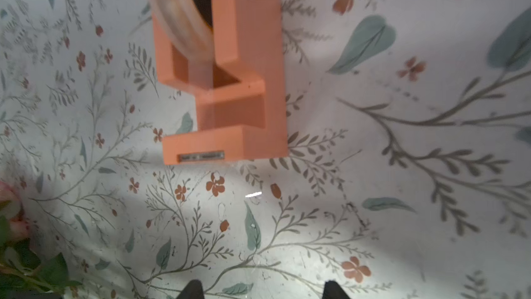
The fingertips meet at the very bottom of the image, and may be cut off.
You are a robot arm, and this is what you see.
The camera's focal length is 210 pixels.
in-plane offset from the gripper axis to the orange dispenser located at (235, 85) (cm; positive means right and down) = -1.5, -7.8
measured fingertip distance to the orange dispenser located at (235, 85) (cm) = 9.5
